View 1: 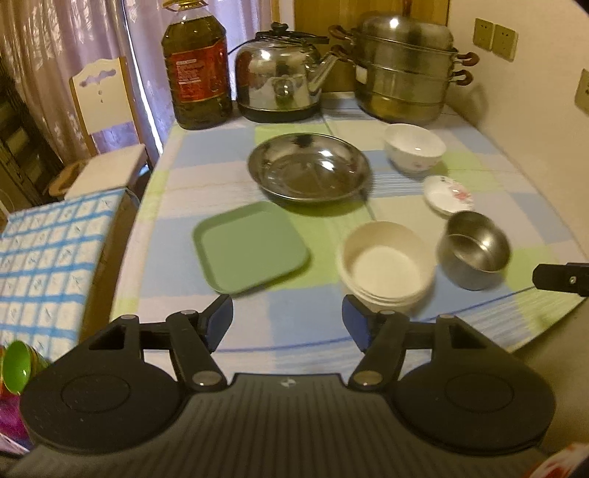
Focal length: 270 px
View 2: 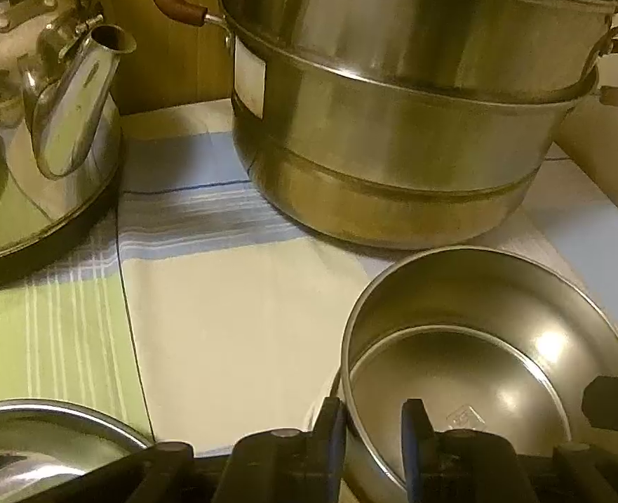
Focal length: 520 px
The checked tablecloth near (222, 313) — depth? about 13.3 inches
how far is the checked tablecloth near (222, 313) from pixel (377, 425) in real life about 7.1 inches
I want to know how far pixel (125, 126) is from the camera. about 18.7 inches
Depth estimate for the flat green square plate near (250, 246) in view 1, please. about 15.1 inches
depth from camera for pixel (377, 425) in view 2 about 7.1 inches
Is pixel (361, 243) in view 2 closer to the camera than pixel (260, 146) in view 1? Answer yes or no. yes
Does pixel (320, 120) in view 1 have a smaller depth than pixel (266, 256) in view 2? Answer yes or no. no
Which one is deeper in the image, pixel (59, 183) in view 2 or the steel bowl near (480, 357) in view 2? pixel (59, 183) in view 2
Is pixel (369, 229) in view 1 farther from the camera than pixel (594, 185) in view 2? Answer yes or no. no
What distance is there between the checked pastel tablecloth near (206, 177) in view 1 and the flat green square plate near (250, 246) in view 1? about 7.8 inches
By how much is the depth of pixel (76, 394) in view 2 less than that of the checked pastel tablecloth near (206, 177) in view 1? 8.3 inches
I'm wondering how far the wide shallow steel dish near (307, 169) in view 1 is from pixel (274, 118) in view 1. about 8.7 inches
